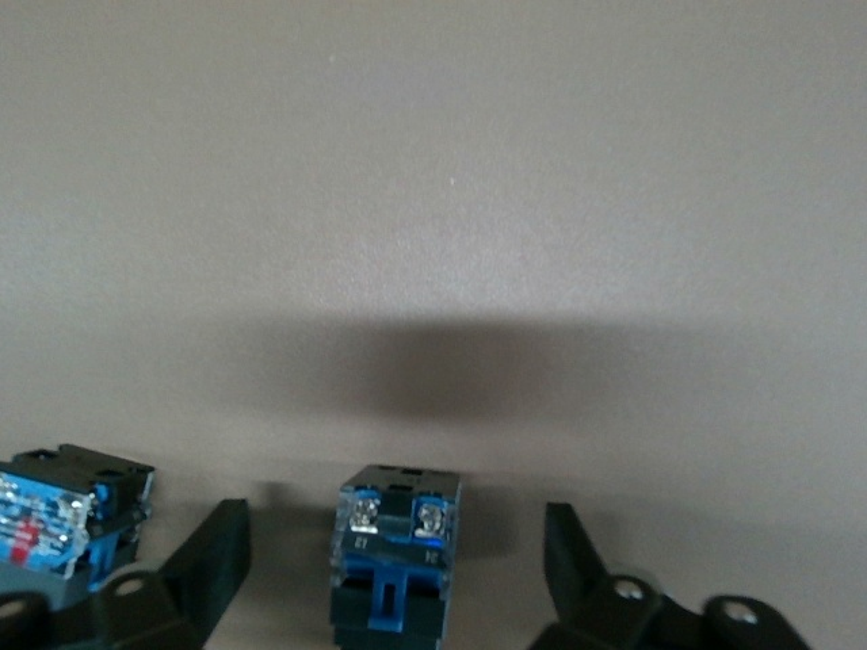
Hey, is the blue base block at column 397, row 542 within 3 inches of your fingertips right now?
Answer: Yes.
